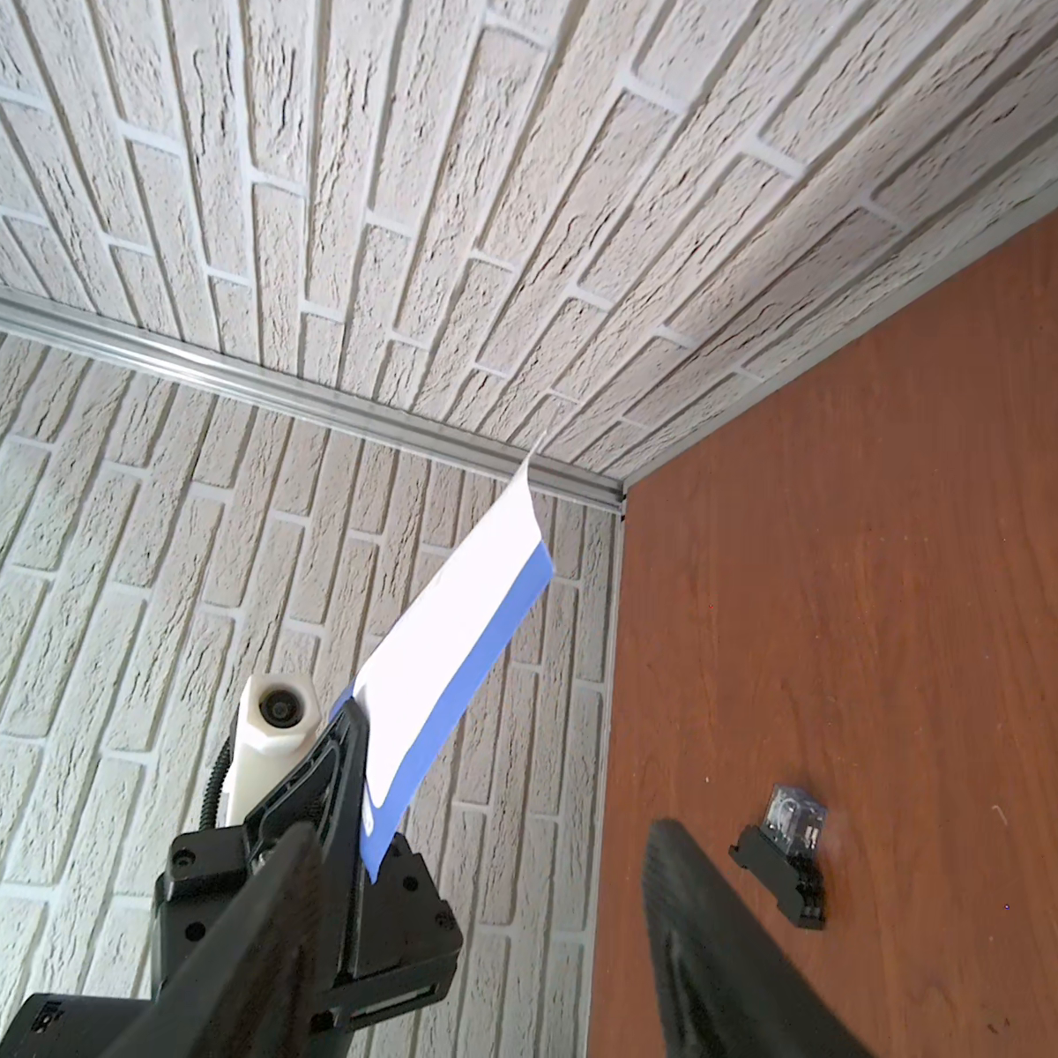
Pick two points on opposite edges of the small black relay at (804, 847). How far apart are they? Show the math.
Physical size ≈ 5.8 cm
Edges: (772, 892), (825, 819)
Apparent size = √((825 - 772)² + (892 - 819)²) = 90 px
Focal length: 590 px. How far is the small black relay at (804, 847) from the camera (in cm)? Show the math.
Depth = focal length × physical size / apparent size = 590 × 5.8 / 90 = 38.0 cm
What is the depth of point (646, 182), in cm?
42.5
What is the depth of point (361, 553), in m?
0.732
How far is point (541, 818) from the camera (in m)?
0.714
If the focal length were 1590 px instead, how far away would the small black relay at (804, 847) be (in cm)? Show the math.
Depth = focal length × physical size / apparent size = 1590 × 5.8 / 90 = 102.5 cm
